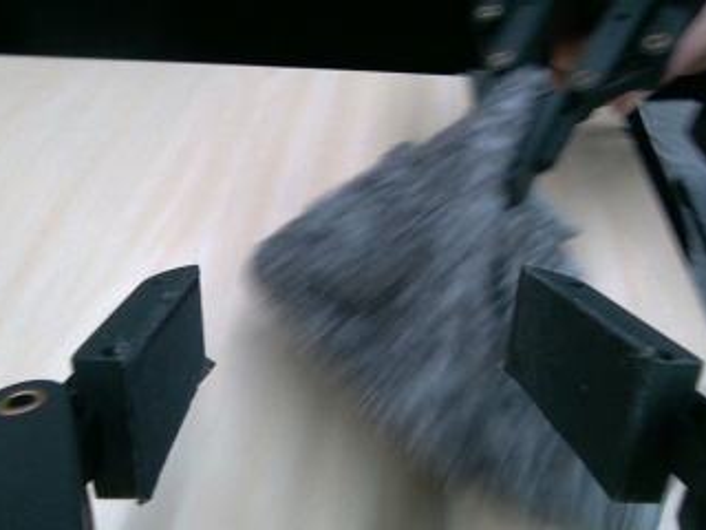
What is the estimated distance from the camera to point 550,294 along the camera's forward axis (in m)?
0.09

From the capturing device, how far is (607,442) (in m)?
0.08

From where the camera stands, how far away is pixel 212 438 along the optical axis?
17.8cm

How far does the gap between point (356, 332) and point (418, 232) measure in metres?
0.04

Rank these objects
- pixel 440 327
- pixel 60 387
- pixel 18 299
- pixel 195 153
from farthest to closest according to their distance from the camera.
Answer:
pixel 195 153 → pixel 18 299 → pixel 440 327 → pixel 60 387

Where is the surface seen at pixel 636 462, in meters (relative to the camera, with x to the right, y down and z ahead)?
(0.041, 0.029, 0.073)

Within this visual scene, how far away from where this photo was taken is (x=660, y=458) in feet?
0.24

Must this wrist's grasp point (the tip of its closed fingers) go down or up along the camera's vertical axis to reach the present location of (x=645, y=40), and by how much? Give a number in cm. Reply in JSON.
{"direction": "up", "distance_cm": 7.9}

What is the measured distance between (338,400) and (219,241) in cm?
10.7

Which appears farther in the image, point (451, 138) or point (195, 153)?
point (195, 153)

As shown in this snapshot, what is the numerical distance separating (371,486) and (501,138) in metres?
0.13

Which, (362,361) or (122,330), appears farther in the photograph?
(362,361)

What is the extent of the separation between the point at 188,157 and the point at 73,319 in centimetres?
12.5

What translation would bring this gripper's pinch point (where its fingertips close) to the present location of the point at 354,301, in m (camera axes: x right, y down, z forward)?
(0.000, 0.005, 0.046)

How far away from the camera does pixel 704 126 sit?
0.830 ft

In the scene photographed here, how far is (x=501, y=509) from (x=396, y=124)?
231mm

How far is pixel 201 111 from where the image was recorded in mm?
326

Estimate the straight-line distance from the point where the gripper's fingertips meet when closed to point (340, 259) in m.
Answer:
0.05

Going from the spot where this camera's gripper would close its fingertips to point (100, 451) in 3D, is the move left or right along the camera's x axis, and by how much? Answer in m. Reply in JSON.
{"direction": "left", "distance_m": 0.038}

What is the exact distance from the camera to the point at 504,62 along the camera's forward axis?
172 mm

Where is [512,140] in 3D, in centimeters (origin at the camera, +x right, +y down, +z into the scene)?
(5.1, -4.0, 15.9)

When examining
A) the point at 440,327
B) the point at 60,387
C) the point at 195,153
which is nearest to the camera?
the point at 60,387

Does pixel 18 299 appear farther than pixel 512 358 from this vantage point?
Yes

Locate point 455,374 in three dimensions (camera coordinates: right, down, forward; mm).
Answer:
(30, 32, 143)

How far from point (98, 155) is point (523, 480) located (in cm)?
29.1

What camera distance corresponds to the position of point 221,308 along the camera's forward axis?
218 mm

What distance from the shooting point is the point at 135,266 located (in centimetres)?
23.3
